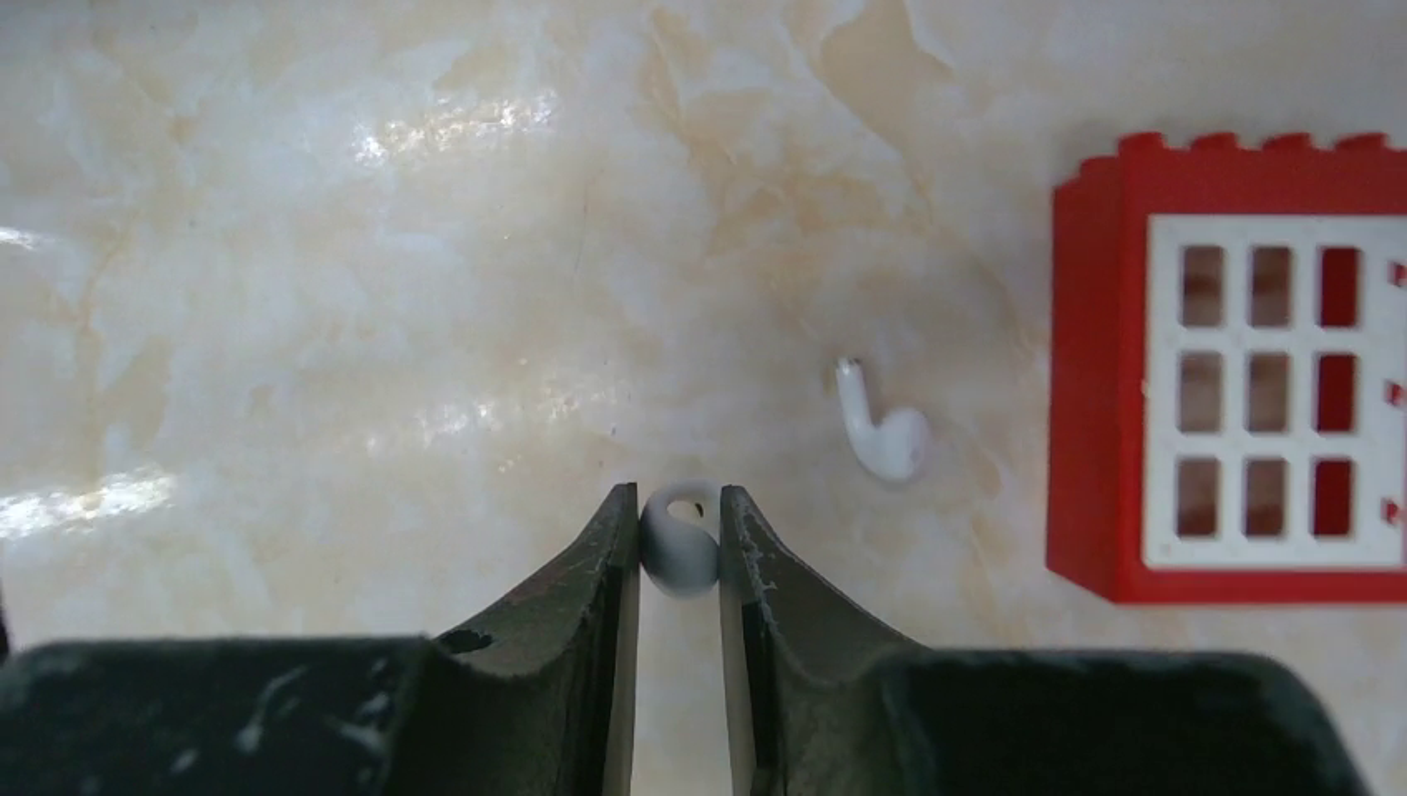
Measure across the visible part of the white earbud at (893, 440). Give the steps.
Actual span ≈ 2.5 cm
Edges: (840, 397), (923, 465)
Span in the image = √((923 - 840)² + (465 - 397)²) = 107 px
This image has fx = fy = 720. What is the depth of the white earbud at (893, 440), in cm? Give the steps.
Depth = focal length · actual span / span in the image = 720 · 2.5 / 107 = 16.8 cm
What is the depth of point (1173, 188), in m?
0.147
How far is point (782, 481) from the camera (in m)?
0.179
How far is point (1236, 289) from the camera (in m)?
0.145
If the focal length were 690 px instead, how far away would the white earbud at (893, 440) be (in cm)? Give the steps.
Depth = focal length · actual span / span in the image = 690 · 2.5 / 107 = 16.1 cm
